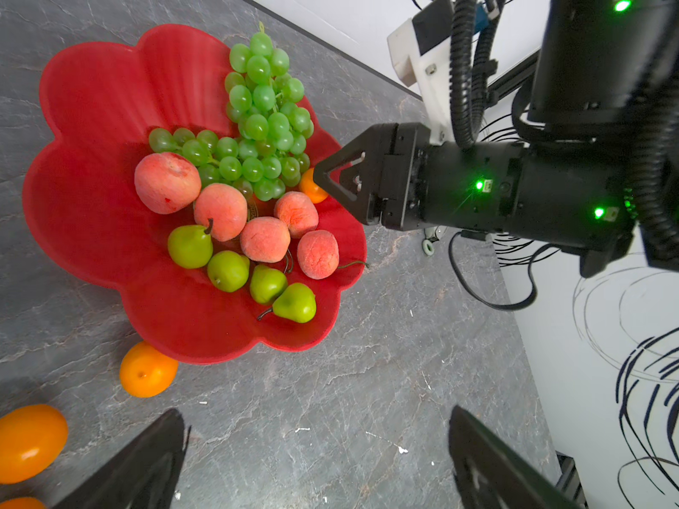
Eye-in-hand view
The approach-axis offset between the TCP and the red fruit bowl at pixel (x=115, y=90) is 16.7 centimeters.
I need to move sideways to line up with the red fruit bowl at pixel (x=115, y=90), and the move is 14.3 centimeters left.
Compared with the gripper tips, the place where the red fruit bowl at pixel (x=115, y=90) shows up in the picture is higher.
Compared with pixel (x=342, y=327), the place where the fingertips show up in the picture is lower.
